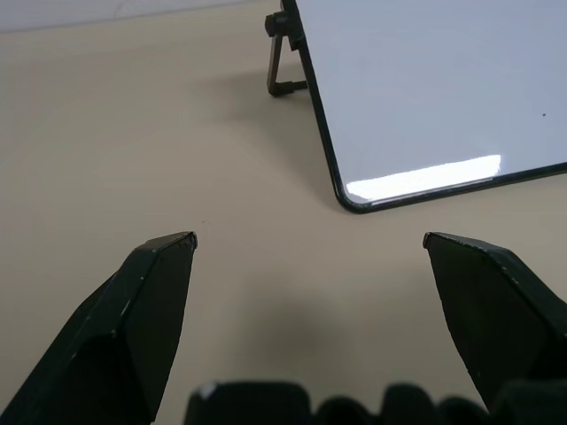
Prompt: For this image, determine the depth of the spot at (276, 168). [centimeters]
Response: About 20.9 cm

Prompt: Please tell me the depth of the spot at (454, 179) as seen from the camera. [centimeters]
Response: About 17.7 cm

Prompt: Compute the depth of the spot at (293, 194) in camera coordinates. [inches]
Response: About 7.7 in

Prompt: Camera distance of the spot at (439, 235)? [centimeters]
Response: About 9.7 cm

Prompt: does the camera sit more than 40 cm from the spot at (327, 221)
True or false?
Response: False

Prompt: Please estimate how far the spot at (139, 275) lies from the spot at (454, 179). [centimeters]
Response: About 16.2 cm

